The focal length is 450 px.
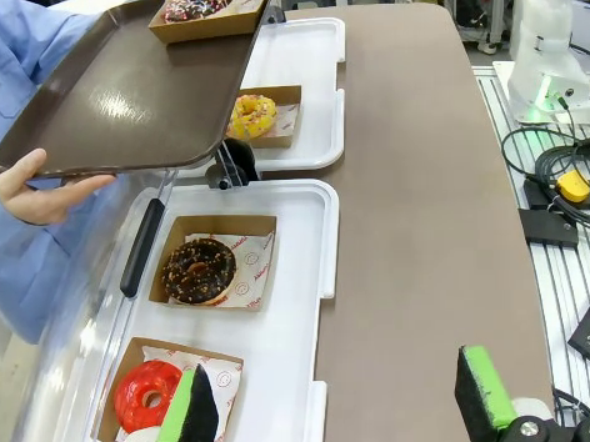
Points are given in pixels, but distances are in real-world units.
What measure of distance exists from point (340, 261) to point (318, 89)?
361 mm

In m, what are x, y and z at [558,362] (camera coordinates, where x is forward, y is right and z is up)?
(0.558, 0.383, -0.203)

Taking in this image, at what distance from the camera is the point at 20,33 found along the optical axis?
0.57 metres

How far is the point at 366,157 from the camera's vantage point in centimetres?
66.1

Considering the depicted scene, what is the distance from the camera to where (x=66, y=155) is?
1.467 ft

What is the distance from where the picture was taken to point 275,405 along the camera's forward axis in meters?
0.45

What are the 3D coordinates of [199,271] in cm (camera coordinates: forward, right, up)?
(54.1, -11.6, -6.1)

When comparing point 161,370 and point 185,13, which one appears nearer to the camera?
point 161,370

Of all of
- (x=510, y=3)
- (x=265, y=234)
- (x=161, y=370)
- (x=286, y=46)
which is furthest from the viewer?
(x=510, y=3)

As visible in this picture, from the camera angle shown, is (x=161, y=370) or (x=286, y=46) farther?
(x=286, y=46)

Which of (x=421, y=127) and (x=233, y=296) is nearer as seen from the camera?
(x=233, y=296)

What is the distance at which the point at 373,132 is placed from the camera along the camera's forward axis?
69.3 centimetres

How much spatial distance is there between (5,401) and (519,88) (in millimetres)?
1934

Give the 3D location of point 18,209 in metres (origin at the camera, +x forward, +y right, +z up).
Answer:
(0.375, -0.263, 0.013)

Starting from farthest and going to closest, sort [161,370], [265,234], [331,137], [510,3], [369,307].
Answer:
[510,3] → [331,137] → [265,234] → [369,307] → [161,370]

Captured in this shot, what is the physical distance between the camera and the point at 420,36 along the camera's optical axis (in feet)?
2.81

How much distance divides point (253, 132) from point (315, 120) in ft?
0.34

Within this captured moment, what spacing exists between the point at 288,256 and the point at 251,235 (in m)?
0.06

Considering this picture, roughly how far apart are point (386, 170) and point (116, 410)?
0.47m

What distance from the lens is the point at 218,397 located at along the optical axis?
446 millimetres

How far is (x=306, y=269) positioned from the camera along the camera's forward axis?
0.55m

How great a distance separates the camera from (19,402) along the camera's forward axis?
4.488ft

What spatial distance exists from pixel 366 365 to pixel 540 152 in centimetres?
61.4
